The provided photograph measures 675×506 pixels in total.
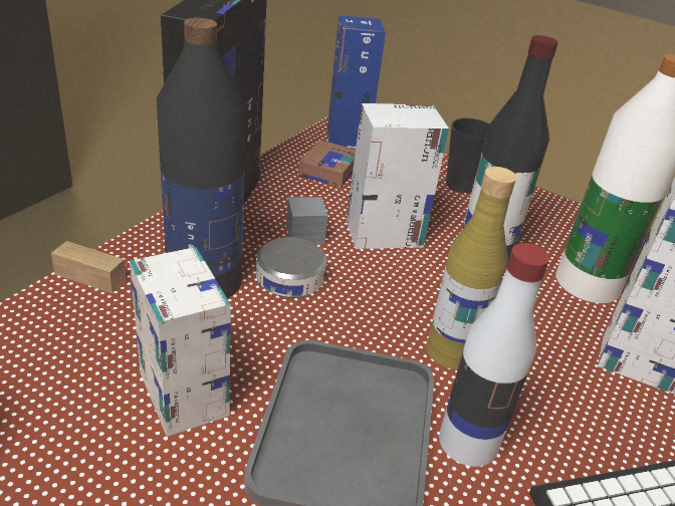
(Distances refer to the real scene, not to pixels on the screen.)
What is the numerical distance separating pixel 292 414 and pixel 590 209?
439 millimetres

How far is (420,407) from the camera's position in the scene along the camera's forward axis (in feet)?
2.280

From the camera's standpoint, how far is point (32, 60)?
1791 mm

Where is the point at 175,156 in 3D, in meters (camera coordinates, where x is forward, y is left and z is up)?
(0.688, 0.162, 0.097)

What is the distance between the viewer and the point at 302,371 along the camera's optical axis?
0.719m

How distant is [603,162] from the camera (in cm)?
79.3

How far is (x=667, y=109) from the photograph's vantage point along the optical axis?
2.396ft

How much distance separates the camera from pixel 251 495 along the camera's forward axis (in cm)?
59.1

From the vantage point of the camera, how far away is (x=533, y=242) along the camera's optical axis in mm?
972

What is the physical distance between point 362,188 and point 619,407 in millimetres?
398

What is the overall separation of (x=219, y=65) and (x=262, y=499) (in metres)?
0.403

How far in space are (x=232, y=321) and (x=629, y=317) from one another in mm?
438

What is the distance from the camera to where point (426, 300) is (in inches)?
33.09

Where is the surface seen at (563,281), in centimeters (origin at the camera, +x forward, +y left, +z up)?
(88.9, -29.9, -3.8)

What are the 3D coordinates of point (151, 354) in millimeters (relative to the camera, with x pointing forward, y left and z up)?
(620, 167, -92)

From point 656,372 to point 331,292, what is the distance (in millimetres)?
383

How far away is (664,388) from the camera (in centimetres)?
75.0
